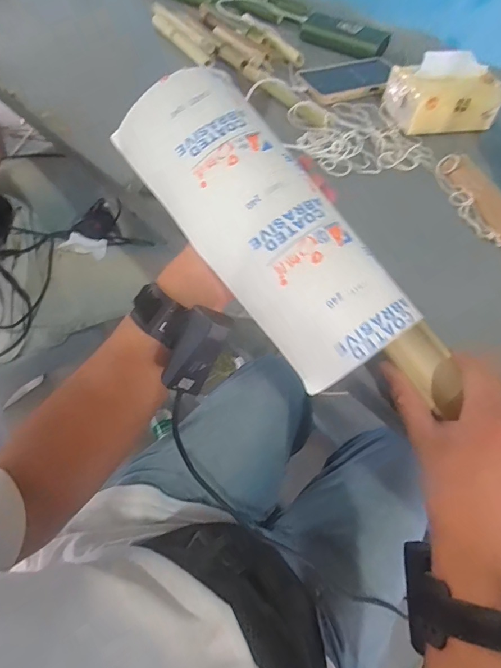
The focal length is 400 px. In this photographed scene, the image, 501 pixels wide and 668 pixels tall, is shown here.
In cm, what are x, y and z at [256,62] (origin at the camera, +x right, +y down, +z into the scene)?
(1.0, -40.6, 60.1)

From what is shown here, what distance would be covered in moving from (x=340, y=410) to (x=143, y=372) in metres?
0.857

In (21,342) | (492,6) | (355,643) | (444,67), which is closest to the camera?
(355,643)

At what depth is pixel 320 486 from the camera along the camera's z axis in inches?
23.00

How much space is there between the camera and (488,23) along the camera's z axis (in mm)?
1108

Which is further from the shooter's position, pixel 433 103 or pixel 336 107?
pixel 336 107

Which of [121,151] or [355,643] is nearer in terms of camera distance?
[121,151]

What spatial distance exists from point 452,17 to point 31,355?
1.412m

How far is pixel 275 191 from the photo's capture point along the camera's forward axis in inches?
11.80

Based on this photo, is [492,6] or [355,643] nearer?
[355,643]

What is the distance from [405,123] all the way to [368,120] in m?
0.052

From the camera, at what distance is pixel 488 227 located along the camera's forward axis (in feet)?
1.458

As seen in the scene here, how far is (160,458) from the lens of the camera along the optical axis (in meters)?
0.530

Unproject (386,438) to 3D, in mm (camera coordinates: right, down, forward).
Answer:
(206, 158, 610)

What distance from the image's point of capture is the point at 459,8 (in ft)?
3.683

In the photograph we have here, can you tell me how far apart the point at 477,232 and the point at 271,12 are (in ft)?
1.881

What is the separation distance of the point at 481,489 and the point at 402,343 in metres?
0.113

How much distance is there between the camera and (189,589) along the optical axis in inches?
12.34

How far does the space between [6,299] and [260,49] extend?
22.10 inches

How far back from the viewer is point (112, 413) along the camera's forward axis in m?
0.334

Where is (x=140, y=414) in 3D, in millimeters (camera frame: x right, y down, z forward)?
(-92, 67, 335)

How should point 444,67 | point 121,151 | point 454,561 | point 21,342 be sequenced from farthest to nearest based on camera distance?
point 21,342
point 444,67
point 121,151
point 454,561

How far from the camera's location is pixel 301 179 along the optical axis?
12.28 inches
